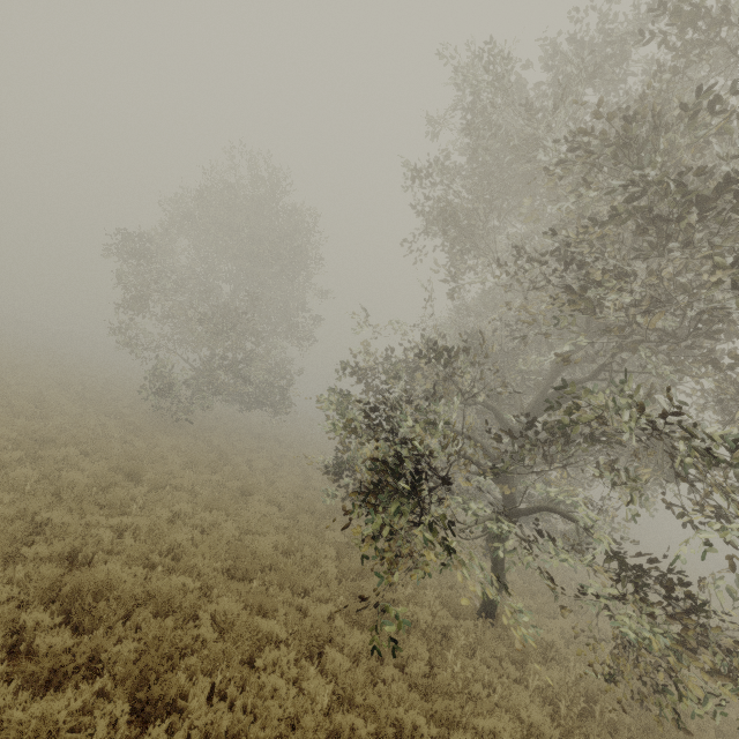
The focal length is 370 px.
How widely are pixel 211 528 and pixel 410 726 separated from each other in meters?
6.85

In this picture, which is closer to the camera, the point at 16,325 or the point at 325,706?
the point at 325,706

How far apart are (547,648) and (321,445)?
22.8 meters

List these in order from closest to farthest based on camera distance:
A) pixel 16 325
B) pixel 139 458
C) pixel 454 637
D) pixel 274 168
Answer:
pixel 454 637 < pixel 139 458 < pixel 274 168 < pixel 16 325

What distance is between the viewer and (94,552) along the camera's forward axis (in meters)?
7.56

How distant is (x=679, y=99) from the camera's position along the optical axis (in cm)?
488

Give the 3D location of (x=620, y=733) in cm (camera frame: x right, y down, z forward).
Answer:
(497, 721, 731)

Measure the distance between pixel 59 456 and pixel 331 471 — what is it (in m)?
8.17

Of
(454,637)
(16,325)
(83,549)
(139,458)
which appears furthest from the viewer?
(16,325)

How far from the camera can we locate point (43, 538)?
7.38 metres

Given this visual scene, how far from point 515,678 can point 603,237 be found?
30.7ft

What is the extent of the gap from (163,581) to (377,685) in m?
4.22

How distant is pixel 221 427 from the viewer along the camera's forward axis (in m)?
23.3

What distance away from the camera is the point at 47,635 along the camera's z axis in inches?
208

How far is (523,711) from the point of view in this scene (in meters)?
6.48

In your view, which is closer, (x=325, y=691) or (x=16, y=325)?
(x=325, y=691)

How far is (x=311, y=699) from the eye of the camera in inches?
223

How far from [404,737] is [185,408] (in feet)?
58.7

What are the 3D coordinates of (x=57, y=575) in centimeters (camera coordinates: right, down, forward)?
(-509, 336, 602)

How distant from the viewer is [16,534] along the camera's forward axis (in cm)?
691

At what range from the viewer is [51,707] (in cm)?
421

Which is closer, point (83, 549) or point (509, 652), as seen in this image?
point (83, 549)

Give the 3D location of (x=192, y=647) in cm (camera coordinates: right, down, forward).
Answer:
(-282, 442, 588)
